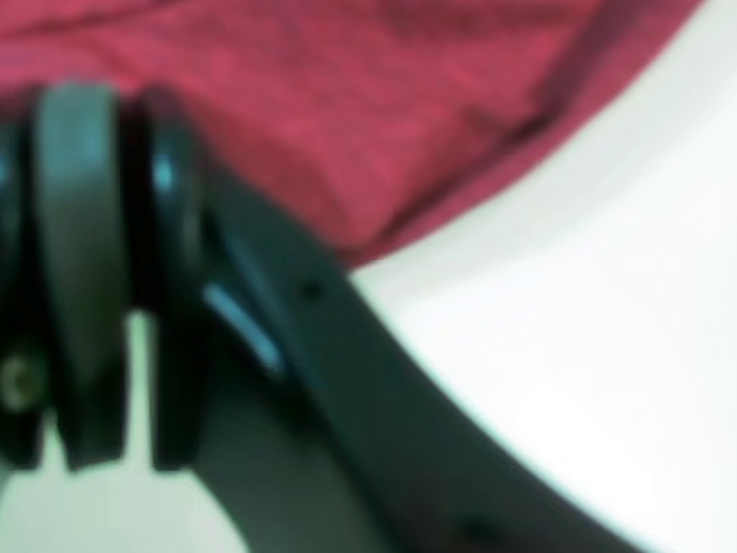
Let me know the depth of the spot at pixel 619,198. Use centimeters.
approximately 21.2 cm
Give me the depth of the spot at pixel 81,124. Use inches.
approximately 3.8 in
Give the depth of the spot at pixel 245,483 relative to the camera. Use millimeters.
approximately 88 mm
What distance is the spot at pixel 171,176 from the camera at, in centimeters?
approximately 9.5 cm
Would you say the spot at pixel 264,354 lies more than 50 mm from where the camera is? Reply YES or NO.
YES
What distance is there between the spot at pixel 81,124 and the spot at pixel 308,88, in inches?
approximately 3.9 in
